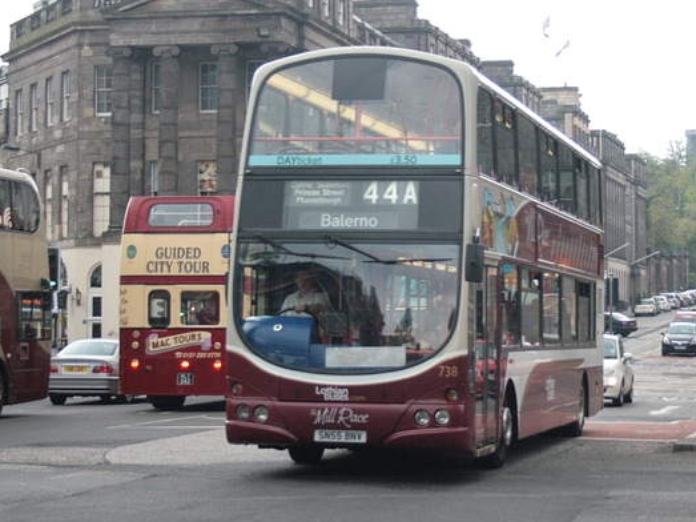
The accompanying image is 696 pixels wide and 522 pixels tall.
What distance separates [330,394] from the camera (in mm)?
14087

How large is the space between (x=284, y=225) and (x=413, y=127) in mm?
1619

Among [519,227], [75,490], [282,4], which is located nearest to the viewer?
[75,490]

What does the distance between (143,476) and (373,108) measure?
441cm

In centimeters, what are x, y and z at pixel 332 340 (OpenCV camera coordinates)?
(-15, 77, 1422)

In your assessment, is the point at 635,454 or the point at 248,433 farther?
the point at 635,454

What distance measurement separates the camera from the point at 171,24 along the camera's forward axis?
216 ft

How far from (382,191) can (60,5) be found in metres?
61.9

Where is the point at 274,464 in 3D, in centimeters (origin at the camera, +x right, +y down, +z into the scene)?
(-81, 227, 1637)

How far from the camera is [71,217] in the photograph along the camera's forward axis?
70.5 metres

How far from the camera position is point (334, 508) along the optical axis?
1236 cm

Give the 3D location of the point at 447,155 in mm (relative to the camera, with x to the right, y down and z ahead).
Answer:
(987, -1047, 14281)

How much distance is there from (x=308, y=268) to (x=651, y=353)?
55.7 m

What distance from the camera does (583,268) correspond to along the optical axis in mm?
20597

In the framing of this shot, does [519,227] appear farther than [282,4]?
No

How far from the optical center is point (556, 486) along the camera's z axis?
553 inches

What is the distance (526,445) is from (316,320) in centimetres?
628

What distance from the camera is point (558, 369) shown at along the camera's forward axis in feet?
61.6

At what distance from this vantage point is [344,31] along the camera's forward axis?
71014 mm

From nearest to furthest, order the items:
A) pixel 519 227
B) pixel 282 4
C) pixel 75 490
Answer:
pixel 75 490 → pixel 519 227 → pixel 282 4

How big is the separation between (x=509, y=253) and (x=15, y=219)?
12995mm

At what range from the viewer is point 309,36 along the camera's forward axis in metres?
66.9

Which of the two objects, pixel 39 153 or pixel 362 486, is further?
pixel 39 153
